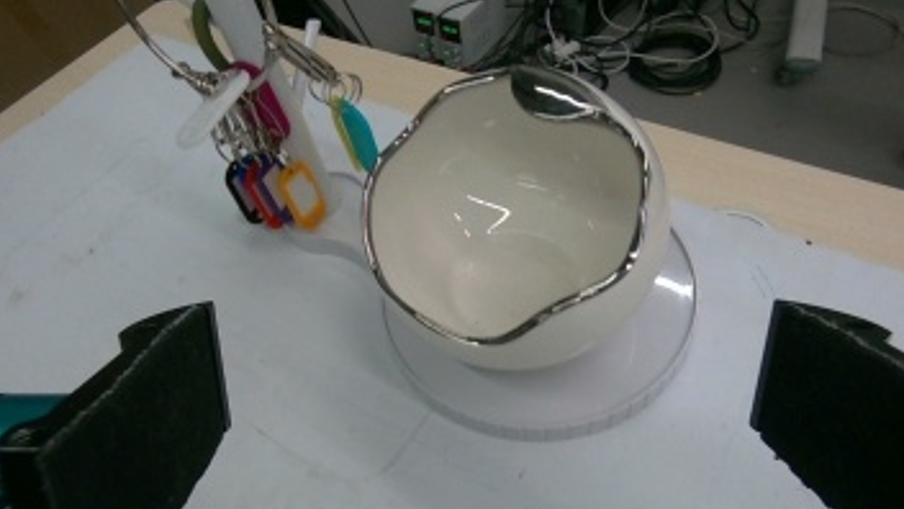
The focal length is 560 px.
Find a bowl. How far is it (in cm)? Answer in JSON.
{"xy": [517, 214], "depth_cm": 29.4}
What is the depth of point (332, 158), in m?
0.404
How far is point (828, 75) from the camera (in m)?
1.281
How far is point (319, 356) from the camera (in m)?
0.313
